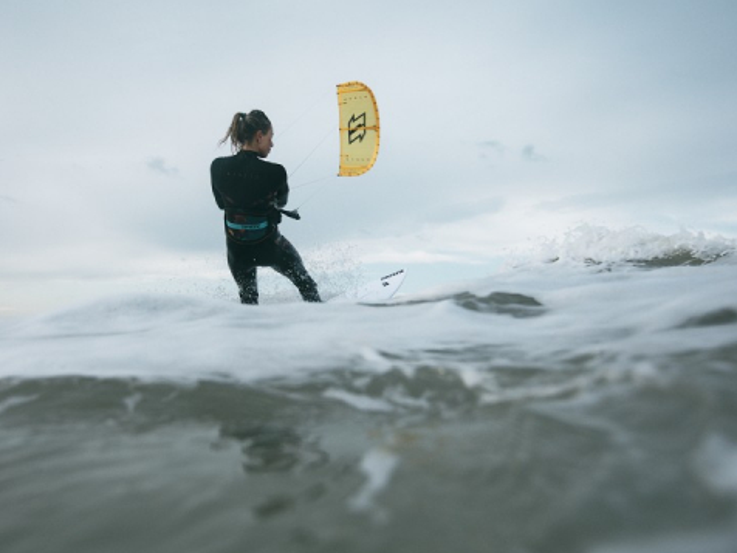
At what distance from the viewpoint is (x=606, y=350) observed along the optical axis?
6.12 feet

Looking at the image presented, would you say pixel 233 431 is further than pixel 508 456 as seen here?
Yes

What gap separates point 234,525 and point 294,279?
4.33m

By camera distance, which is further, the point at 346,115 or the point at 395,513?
the point at 346,115

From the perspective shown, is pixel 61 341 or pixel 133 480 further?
pixel 61 341

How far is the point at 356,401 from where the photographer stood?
5.59 ft

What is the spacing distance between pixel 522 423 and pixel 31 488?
1.17m

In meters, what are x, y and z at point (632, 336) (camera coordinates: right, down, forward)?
(1.00, 0.23, 2.03)

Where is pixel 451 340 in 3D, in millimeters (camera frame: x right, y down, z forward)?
(388, 302, 2474)

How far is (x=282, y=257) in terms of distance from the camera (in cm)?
508

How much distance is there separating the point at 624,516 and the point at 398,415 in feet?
2.39

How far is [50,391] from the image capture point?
6.02 feet

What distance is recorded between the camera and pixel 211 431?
148 cm

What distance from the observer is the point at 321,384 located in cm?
187

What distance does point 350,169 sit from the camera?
28.5 ft

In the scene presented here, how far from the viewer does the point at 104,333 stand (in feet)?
9.33

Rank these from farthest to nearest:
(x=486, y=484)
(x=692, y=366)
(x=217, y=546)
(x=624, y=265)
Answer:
(x=624, y=265) > (x=692, y=366) > (x=486, y=484) > (x=217, y=546)

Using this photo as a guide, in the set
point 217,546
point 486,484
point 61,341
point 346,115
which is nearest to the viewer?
point 217,546

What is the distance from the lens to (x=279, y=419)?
5.19 feet

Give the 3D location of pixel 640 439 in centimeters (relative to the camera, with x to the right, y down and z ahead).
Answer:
(57, 34, 113)

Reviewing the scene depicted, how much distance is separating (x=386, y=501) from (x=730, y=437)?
0.70 m

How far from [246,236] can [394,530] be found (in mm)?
4316

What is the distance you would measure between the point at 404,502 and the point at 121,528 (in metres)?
0.54
